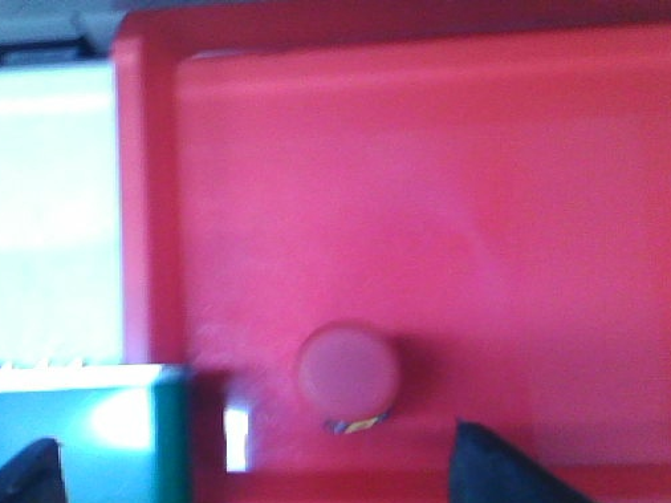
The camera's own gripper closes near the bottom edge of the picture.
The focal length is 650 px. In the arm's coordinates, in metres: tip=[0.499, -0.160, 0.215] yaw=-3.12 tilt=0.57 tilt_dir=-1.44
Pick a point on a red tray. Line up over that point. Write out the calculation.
Red tray: pixel (448, 175)
Spot straight below the gripper: (297, 457)
Error right in the image ~ 0.078 m
Error up in the image ~ 0.130 m
Image right, in the arm's axes = (cos(yaw), sin(yaw)) = (cos(-3.12), sin(-3.12)) = (-1.000, -0.022)
Image up, in the arm's axes = (-sin(yaw), cos(yaw)) = (0.022, -1.000)
Move = error right * image right + error up * image up = 0.078 * (-1.000, -0.022) + 0.130 * (0.022, -1.000) = (-0.075, -0.132) m
Goal = tip + move = (0.499, -0.160) + (-0.075, -0.132) = (0.424, -0.292) m
Length of the move = sqrt((-0.075)**2 + (-0.132)**2) = 0.152 m
Lined up before moving (within 0.02 m)? 0.152 >= 0.02, so no
